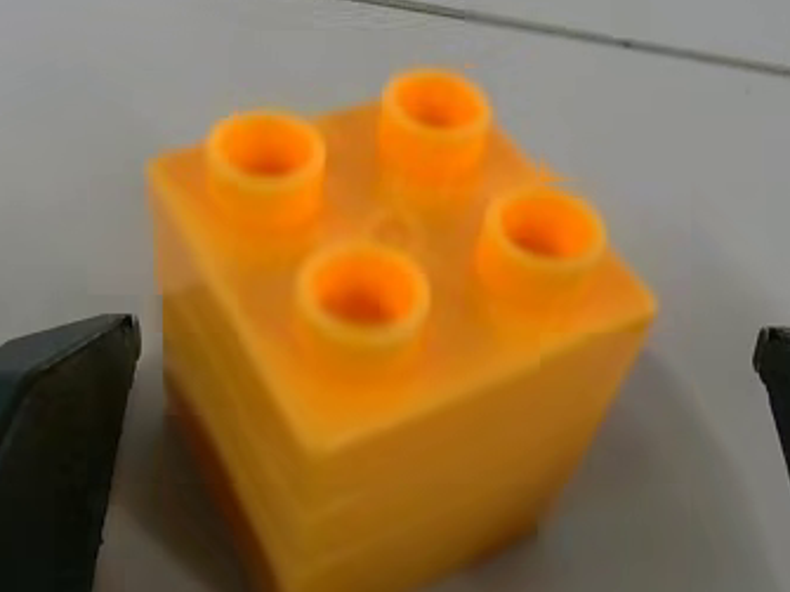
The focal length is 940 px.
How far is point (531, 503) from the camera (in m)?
0.103
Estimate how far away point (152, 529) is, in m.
0.102
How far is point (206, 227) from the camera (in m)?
0.089
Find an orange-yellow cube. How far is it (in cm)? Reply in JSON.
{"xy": [395, 343], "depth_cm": 7.5}
